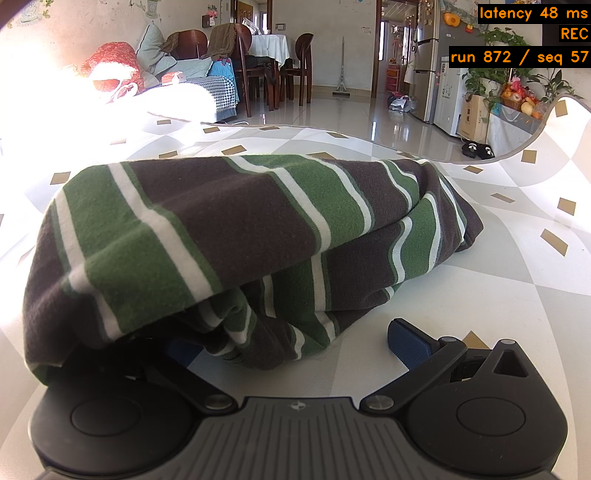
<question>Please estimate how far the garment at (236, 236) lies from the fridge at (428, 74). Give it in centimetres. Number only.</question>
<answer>296.6</answer>
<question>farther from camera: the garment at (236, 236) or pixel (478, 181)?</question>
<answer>pixel (478, 181)</answer>
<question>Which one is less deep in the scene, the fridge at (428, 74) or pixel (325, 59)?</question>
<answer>fridge at (428, 74)</answer>
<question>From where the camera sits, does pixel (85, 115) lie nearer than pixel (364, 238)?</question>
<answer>No</answer>
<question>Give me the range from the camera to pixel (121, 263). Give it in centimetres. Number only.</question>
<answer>6.4</answer>
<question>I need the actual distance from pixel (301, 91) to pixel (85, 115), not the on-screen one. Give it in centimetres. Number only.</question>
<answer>245.0</answer>
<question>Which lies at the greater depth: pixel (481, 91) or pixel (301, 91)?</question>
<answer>pixel (301, 91)</answer>
